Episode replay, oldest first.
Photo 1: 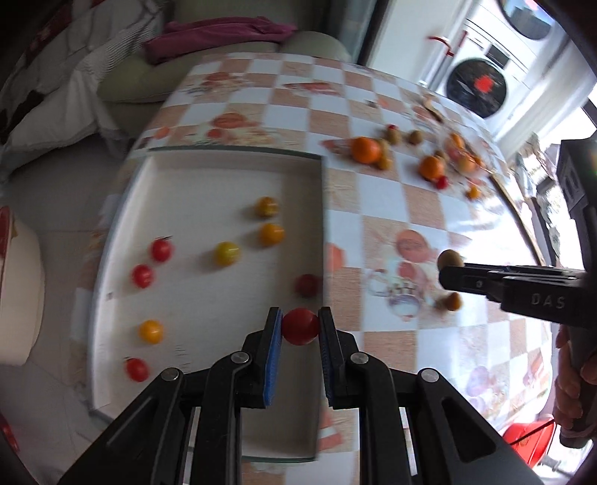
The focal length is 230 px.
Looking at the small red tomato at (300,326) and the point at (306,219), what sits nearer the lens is the small red tomato at (300,326).
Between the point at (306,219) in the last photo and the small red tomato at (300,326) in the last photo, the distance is 14 centimetres.
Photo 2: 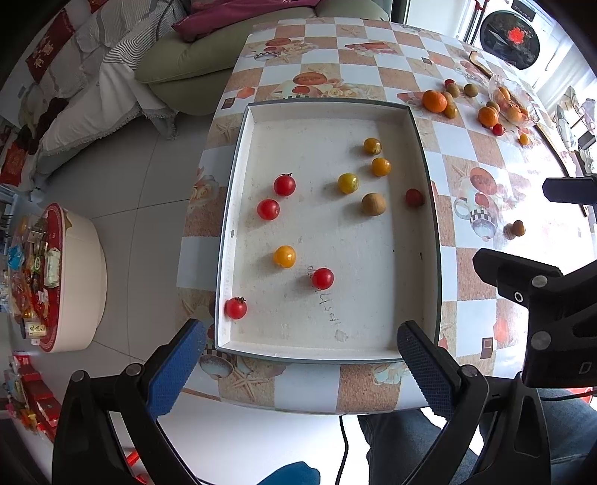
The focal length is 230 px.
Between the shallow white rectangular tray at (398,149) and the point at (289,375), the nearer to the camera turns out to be the point at (289,375).
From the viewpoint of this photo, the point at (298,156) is 26 centimetres away.
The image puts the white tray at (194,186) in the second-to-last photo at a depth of 23 centimetres.
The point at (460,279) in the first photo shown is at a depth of 14 centimetres.
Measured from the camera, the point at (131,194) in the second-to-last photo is 19 centimetres away.
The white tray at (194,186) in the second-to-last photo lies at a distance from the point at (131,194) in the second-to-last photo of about 7 centimetres.
